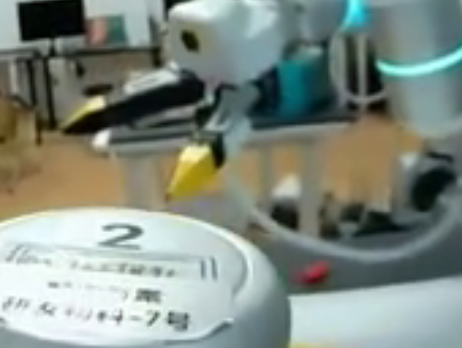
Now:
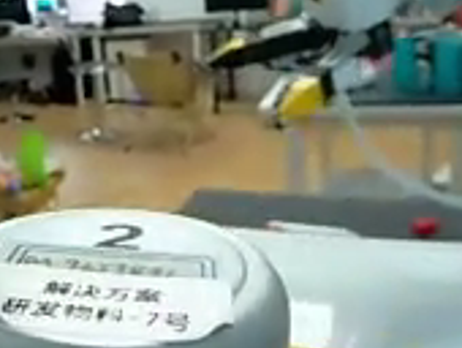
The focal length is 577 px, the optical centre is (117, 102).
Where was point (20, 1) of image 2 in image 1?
out of view
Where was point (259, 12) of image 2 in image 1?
[75, 38]
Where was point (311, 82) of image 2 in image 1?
[206, 148]
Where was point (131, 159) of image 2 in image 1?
out of view
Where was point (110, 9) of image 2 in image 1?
out of view
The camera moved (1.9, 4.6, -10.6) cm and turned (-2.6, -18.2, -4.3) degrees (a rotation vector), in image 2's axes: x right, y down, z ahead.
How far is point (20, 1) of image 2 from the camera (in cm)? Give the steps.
In image 1: out of view, so can't triangulate
Estimated depth ≈ 588.0 cm
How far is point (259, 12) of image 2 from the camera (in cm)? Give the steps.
In image 1: (75, 38)
Lens distortion: small
Without the rotation = (75, 38) rotated by (2.6, 18.2, 4.3) degrees = (268, 13)
Shift in x = 268 - 259 = 9 px, too small to triangulate
Estimated depth ≈ 491.1 cm
